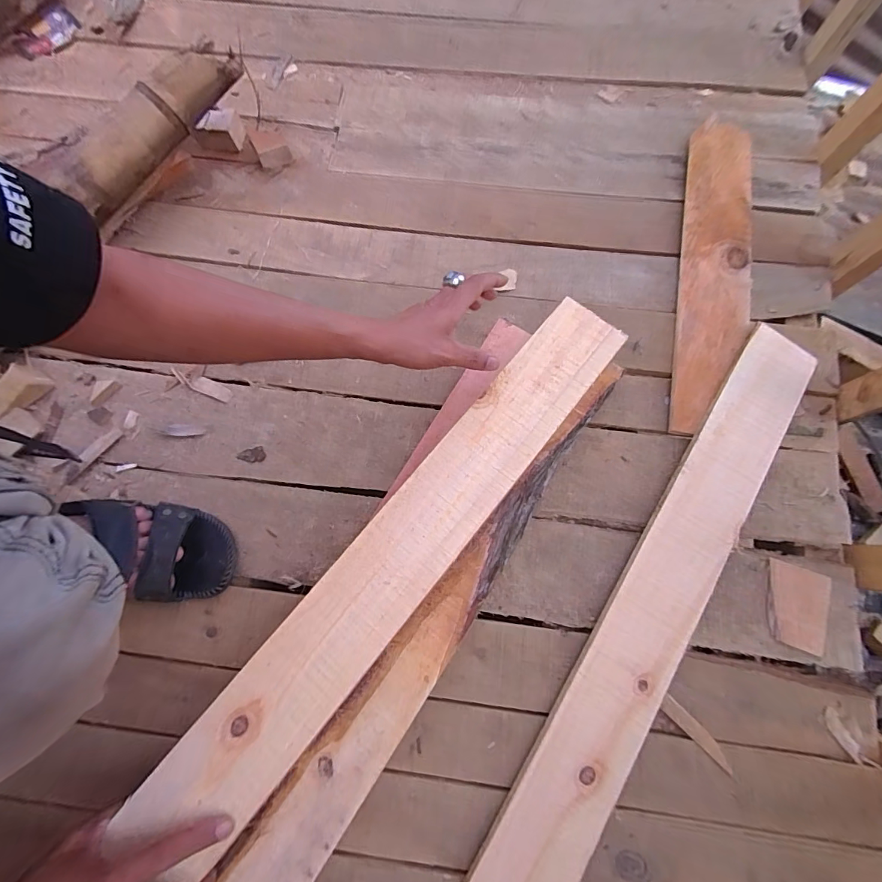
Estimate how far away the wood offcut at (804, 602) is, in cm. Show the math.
Edge pixels: (799, 565), (799, 651)
Physical span ≈ 9.6 cm
Span in pixels = 651 - 565 = 86 px
Focal length ≈ 430 px
Depth = focal length · physical span / span in pixels = 430 · 9.6 / 86 = 48.0 cm
